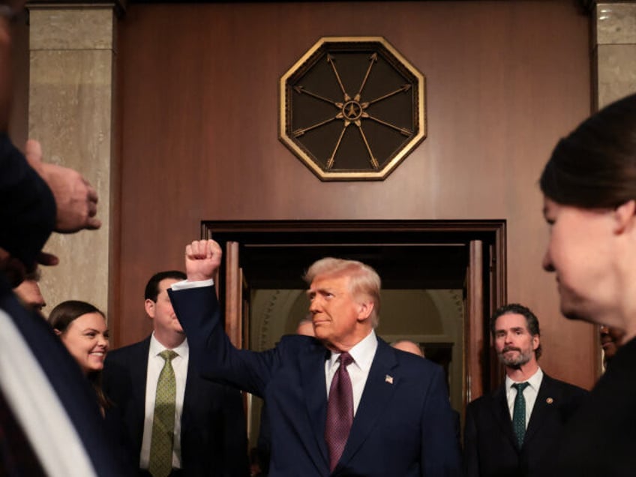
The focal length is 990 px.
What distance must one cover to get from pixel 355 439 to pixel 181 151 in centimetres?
305

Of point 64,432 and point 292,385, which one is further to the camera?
point 292,385

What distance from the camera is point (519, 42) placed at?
21.5 ft

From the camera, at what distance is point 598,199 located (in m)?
1.21

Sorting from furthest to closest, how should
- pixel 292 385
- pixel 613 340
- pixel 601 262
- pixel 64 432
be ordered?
pixel 613 340, pixel 292 385, pixel 601 262, pixel 64 432

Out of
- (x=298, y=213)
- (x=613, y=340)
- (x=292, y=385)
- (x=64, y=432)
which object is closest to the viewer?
(x=64, y=432)

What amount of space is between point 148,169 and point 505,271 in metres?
2.42

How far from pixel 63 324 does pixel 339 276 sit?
136cm

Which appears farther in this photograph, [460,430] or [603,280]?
[460,430]

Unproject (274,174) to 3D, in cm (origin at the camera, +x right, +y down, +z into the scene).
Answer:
(-28, -42, 650)

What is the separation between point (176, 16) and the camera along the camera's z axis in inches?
262

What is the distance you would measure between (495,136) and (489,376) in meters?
1.58

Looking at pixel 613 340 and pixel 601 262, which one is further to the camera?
pixel 613 340

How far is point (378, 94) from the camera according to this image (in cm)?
650

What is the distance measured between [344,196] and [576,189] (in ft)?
17.3

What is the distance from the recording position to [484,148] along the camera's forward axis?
6.50 metres

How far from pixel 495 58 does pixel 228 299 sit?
2.39 meters

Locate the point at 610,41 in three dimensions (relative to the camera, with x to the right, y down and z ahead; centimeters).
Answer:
(185, -125, 630)

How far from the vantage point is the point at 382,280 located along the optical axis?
28.6 ft

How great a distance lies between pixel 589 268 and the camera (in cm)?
125

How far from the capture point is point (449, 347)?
12617 mm

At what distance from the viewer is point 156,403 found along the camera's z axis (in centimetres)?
493

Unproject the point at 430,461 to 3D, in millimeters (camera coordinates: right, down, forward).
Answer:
(463, 921, 4102)
